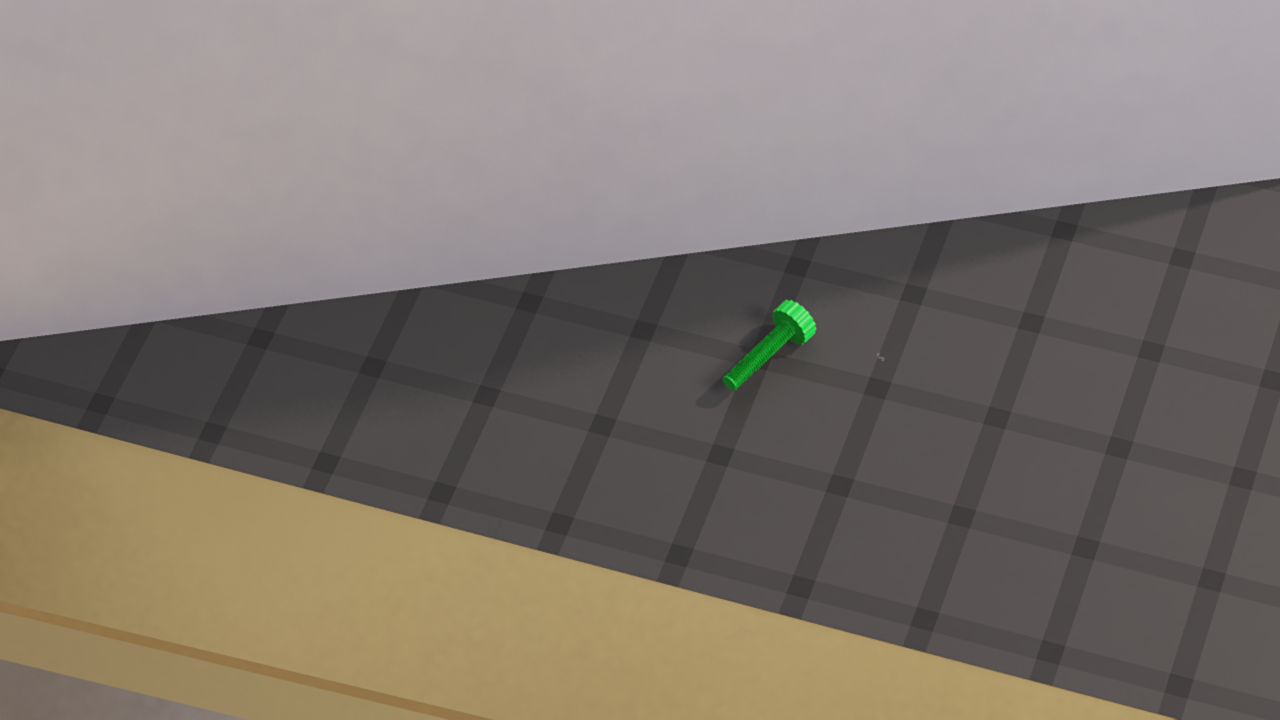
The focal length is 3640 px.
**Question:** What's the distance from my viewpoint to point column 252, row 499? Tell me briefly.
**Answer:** Roughly 0.971 meters from the viewpoint.

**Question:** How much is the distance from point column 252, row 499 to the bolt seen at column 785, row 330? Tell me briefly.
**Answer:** Roughly 0.150 meters in a straight line.

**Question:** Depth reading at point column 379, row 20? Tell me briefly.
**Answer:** Looks like 0.923 meters.

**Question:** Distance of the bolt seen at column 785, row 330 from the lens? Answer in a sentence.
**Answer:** It's 0.985 meters away.

